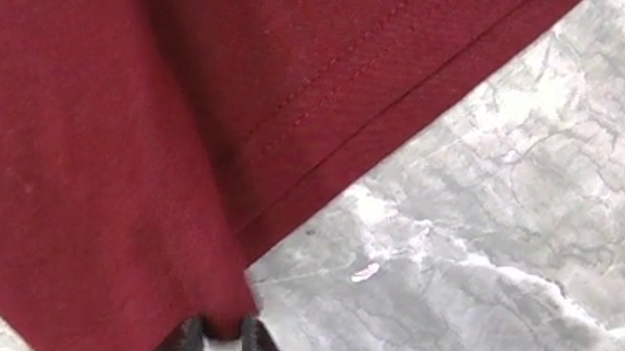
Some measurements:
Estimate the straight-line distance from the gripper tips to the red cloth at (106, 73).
77mm.
